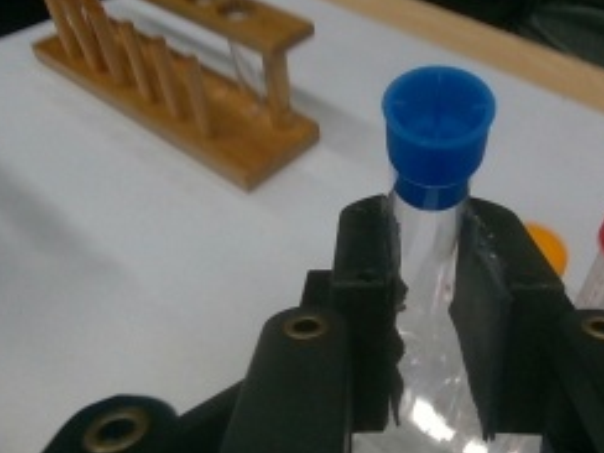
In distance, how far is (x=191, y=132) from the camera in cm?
35.5

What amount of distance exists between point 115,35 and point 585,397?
1.247 ft

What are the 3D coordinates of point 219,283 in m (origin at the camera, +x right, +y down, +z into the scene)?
(-0.042, 0.030, 0.291)

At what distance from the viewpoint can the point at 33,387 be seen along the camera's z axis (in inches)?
10.20

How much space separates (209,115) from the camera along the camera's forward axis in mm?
338

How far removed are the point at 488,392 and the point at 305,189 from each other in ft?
0.862

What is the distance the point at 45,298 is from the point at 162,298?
0.059 metres

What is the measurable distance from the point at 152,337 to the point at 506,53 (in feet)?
1.273

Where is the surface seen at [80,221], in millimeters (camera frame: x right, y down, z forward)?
(-126, -3, 329)

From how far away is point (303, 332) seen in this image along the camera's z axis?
70 mm

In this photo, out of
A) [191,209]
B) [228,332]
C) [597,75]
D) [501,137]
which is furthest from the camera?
[597,75]

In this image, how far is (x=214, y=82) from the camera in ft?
1.284

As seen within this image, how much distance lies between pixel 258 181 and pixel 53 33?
273 millimetres

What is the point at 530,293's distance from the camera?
7.1 centimetres

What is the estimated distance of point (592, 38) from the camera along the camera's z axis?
1.615m

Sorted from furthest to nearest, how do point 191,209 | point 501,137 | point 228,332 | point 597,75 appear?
point 597,75, point 501,137, point 191,209, point 228,332

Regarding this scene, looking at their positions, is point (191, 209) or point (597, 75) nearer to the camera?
point (191, 209)

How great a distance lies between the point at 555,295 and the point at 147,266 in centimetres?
25.9

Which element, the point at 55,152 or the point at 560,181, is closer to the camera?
the point at 560,181

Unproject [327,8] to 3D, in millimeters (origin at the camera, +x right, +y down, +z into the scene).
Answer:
(25, -204, 500)

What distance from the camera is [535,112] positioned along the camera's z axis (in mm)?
377

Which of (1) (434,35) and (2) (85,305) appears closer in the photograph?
(2) (85,305)

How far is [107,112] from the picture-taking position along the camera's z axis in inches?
15.79
